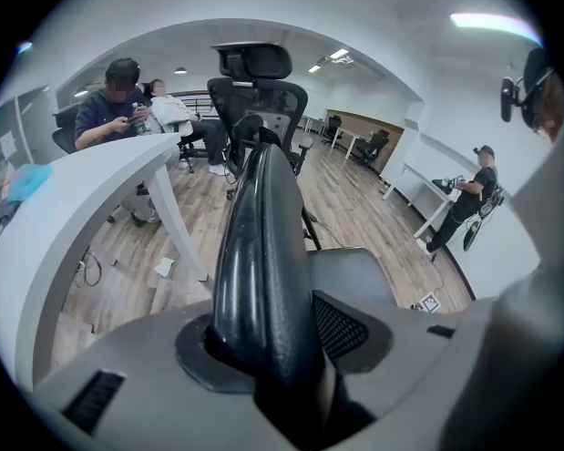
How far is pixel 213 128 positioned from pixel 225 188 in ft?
2.320

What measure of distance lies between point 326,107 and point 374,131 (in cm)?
288.8

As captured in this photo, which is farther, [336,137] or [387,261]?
[336,137]

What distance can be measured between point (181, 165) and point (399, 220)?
341.9cm

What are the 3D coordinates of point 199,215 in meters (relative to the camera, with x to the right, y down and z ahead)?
(-0.710, -0.086, 1.089)

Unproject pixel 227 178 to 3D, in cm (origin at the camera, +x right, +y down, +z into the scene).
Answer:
(-66.4, -57.6, 155.8)

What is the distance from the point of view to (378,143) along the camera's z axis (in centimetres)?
277.3

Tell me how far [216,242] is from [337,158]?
3.763 m

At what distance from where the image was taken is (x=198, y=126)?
3.946 feet

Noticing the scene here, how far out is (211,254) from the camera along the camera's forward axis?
88.0 centimetres

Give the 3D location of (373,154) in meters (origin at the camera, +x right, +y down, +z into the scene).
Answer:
(2.417, -1.883, 3.016)

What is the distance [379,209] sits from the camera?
1.874 meters

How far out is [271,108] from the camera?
521 mm

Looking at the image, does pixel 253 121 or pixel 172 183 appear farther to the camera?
pixel 172 183

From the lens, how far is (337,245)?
116.7 centimetres

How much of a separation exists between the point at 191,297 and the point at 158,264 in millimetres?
341

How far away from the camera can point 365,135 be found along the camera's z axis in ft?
11.164

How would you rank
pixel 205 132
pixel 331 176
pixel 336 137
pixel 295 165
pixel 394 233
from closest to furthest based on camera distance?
pixel 295 165 < pixel 205 132 < pixel 394 233 < pixel 331 176 < pixel 336 137

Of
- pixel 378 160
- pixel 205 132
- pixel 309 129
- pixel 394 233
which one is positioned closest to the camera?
pixel 205 132

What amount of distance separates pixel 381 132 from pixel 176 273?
4605mm

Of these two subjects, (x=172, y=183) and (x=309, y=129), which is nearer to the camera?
(x=172, y=183)

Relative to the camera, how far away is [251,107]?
525 millimetres

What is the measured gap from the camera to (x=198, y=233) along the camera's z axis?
964mm
